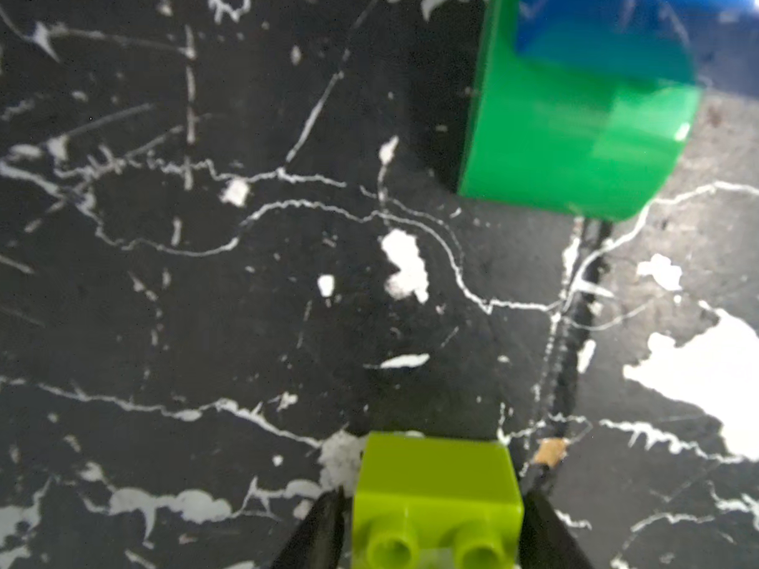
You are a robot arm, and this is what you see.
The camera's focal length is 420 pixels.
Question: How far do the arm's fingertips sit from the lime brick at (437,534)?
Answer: 1.7 centimetres

